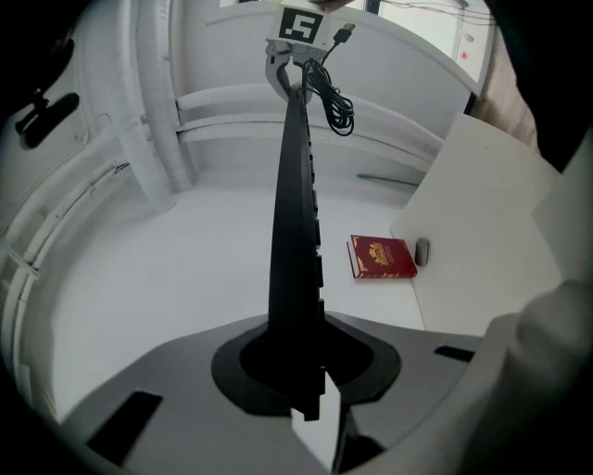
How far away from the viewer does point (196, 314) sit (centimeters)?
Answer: around 36.4 cm
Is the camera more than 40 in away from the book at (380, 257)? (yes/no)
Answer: no
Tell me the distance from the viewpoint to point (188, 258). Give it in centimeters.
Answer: around 47.8 cm
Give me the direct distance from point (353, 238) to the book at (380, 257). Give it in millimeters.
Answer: around 130 mm
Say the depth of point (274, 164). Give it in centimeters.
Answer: around 93.4 cm
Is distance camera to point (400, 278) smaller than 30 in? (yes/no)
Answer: yes
